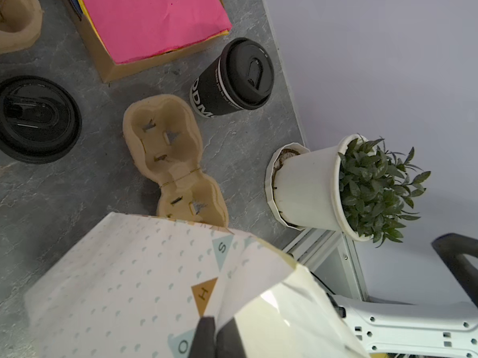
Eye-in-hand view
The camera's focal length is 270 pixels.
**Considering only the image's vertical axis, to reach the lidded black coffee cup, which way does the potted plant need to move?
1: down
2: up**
2

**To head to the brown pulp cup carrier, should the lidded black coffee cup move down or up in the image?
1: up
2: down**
2

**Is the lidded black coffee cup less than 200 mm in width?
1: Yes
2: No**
1

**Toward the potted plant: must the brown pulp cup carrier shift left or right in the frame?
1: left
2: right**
2

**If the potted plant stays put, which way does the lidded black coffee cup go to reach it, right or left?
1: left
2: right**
2

